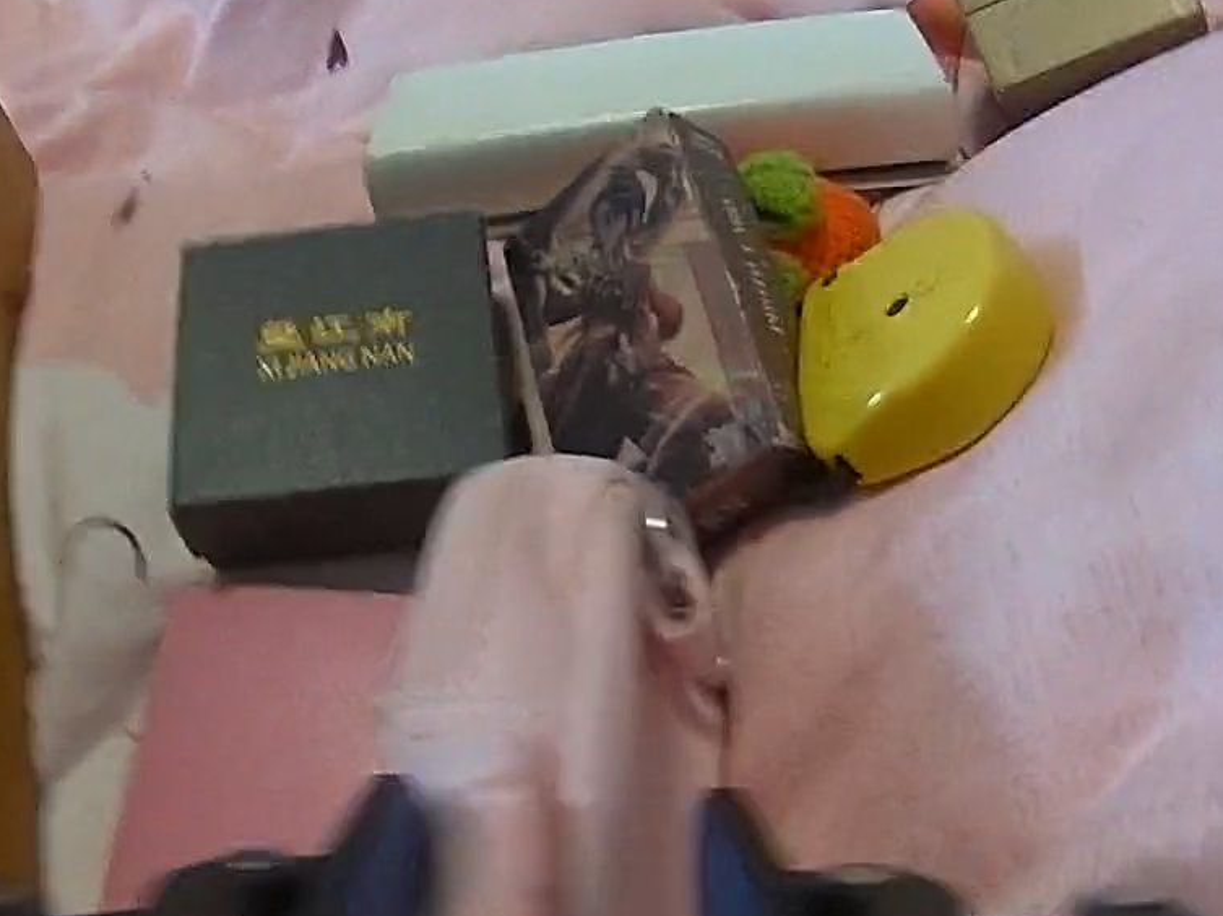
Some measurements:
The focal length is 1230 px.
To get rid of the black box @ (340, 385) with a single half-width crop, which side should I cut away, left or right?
left
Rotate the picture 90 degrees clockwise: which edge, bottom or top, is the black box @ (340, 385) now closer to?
top
